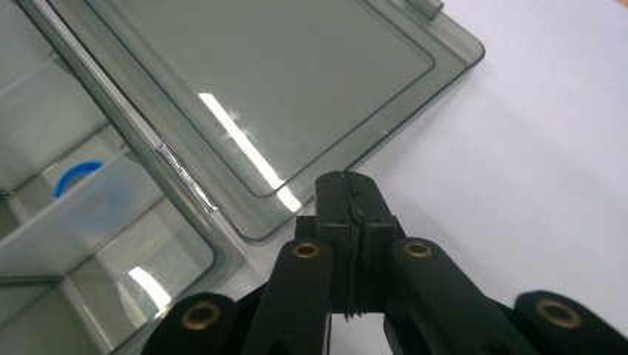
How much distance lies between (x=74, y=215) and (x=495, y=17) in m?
0.21

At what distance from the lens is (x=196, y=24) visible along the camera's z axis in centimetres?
16.8

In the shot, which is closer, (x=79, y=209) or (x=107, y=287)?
(x=79, y=209)

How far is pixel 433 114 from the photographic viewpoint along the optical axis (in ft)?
0.49

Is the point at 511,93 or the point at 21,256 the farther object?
the point at 511,93

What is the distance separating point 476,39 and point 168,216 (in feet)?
0.56

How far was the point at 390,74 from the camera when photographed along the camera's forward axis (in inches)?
6.15

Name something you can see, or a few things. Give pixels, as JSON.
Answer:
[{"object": "blue ring", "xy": [79, 173]}]

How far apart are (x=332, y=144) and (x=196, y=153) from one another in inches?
2.45

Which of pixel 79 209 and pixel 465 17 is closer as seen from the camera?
pixel 79 209

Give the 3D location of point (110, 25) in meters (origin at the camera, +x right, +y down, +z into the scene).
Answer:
(-0.105, -0.079, 0.165)

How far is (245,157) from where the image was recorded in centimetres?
14.6

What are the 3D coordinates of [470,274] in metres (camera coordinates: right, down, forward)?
(0.064, 0.040, 0.131)

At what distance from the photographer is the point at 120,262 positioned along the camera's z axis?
0.443ft

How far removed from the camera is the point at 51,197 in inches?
5.64

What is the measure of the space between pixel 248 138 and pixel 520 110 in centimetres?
12.7

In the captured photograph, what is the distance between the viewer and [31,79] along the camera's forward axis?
11.5 cm

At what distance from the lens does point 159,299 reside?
0.430 ft
